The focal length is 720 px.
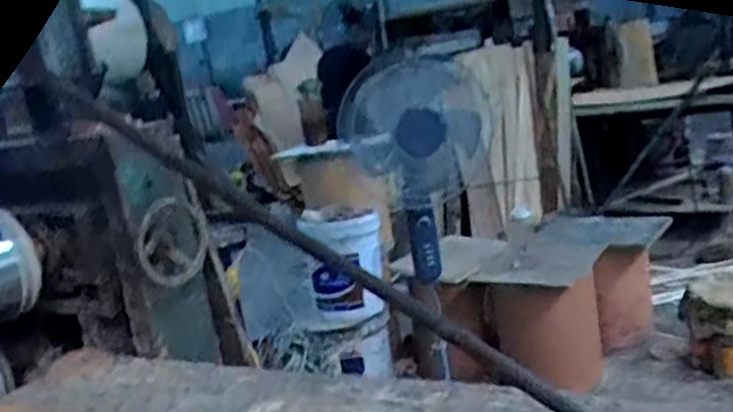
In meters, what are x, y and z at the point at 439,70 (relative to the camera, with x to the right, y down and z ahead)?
(0.194, -0.361, 1.917)

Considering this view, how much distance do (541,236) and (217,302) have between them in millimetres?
1614

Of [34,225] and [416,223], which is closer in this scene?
[34,225]

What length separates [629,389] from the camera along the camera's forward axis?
2644 mm

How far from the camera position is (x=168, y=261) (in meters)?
1.324

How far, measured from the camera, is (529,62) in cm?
262.1

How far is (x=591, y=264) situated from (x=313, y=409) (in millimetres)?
1978

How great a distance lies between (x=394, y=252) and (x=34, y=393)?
5.205 feet

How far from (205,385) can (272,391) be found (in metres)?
0.139

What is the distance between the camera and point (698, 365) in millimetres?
2666

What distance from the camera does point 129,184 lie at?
4.426ft

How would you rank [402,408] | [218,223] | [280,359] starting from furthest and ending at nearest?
1. [218,223]
2. [280,359]
3. [402,408]

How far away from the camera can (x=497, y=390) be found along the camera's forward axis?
1058 millimetres

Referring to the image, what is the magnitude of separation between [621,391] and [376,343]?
0.898 metres

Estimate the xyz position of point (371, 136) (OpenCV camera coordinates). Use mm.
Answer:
(13, -169, 1769)

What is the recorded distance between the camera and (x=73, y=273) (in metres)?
1.445

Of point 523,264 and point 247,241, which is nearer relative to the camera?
point 523,264

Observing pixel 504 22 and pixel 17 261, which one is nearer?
pixel 17 261

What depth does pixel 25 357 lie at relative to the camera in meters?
1.687

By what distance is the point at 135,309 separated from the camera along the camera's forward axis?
1.387m

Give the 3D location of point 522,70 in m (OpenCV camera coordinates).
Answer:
(0.551, -0.481, 2.556)

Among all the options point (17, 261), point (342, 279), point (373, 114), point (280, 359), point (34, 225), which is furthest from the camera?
point (342, 279)

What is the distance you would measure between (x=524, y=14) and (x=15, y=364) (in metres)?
1.843
